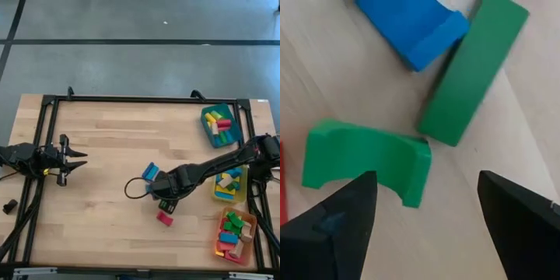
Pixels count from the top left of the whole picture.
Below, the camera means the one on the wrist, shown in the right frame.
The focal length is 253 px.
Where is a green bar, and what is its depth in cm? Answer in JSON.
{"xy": [473, 70], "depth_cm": 12.4}
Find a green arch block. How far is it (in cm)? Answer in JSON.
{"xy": [366, 159], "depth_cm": 13.2}
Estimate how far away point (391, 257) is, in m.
0.171
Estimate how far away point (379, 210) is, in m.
0.082
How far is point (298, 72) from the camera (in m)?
0.136
